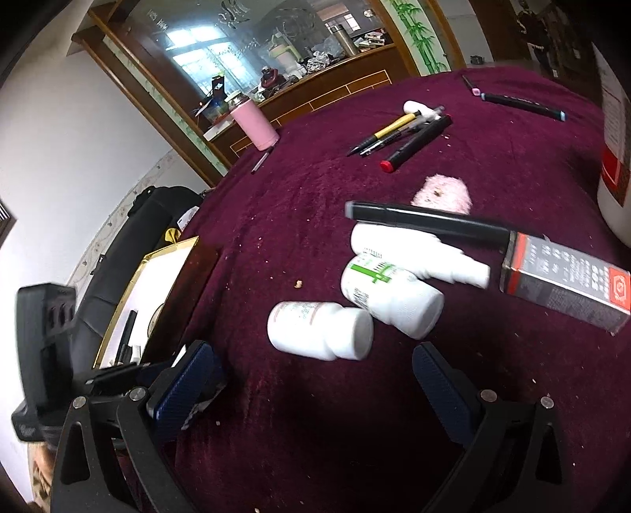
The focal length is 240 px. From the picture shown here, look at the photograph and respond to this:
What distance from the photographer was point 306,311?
0.468 ft

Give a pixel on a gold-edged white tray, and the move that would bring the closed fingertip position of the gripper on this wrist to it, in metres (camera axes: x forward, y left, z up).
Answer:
(165, 253), offset (0.244, 0.262, 0.071)

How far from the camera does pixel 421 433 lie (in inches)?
3.82

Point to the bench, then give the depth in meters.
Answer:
(299, 221), 0.273 meters

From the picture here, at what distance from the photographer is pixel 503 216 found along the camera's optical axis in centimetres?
13.9

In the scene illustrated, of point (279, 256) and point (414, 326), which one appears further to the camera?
point (279, 256)

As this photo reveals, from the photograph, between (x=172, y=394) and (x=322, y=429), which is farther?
(x=322, y=429)

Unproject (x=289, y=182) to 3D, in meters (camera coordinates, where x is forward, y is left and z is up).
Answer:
(0.355, 0.035, 0.138)

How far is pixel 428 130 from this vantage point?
23.8 centimetres

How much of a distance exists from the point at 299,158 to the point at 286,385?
37.6 cm

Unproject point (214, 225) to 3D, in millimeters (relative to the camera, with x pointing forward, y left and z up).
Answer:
(422, 183, 87)

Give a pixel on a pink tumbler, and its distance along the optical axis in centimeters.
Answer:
[256,127], 52.2 centimeters

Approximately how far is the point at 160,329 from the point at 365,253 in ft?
0.788

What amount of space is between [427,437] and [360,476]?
0.141 ft

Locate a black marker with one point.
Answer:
[426,221]

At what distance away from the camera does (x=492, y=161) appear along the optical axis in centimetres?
17.2

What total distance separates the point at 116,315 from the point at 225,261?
28.5 cm

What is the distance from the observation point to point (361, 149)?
30.3cm

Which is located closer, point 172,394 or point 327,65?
point 172,394

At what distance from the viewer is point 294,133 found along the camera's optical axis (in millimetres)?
524

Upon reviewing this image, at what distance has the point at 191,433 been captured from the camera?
168 millimetres
